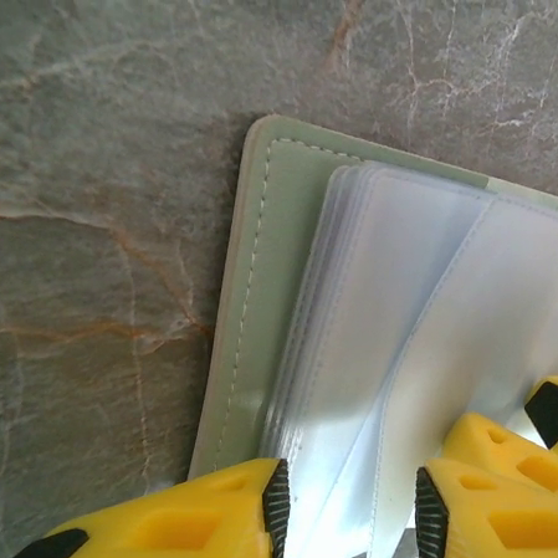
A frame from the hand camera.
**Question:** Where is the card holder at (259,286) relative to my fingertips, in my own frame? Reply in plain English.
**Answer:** It needs 1.7 centimeters to the left, 3.6 centimeters up and 1.1 centimeters forward.

